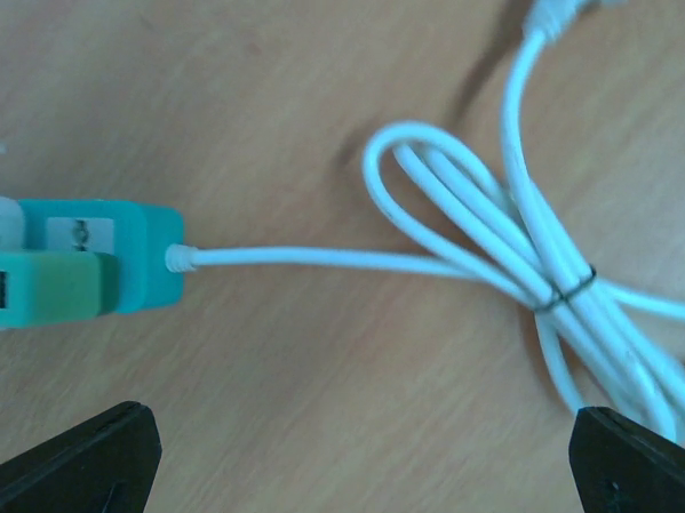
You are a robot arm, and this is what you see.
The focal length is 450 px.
**Question:** What offset, measured in the gripper's frame, separates the fingertips from the plug at (130, 231) in centimetres?
**Answer:** Roughly 10.1 cm left, 0.4 cm up and 10.6 cm forward.

